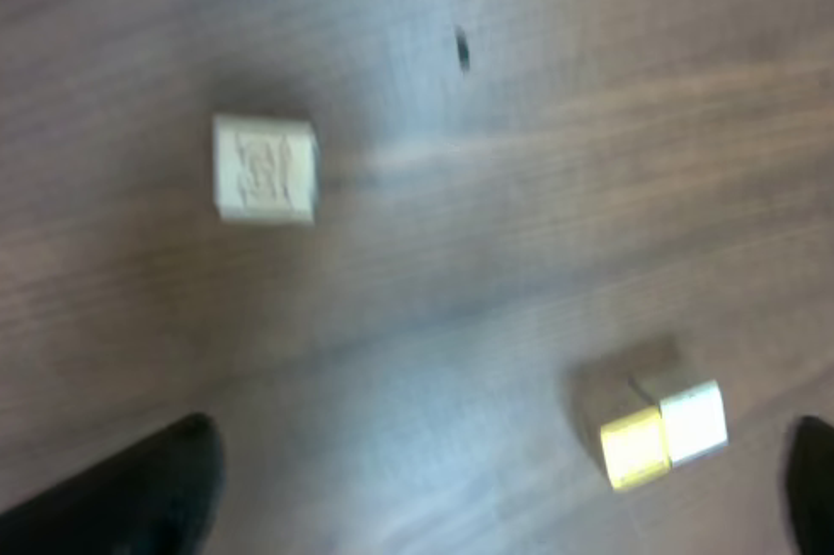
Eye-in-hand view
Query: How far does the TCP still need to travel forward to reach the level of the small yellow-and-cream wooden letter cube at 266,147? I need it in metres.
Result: 0.106 meters
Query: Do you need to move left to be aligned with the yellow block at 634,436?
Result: no
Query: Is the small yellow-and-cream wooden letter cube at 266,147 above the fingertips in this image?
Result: yes
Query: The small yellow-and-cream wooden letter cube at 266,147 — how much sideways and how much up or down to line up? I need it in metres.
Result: left 0.074 meters, up 0.023 meters
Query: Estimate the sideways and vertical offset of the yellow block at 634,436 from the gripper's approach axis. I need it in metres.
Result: right 0.063 meters, down 0.111 meters
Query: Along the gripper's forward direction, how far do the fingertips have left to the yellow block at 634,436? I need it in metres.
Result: 0.114 meters
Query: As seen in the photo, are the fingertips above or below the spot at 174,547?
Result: above
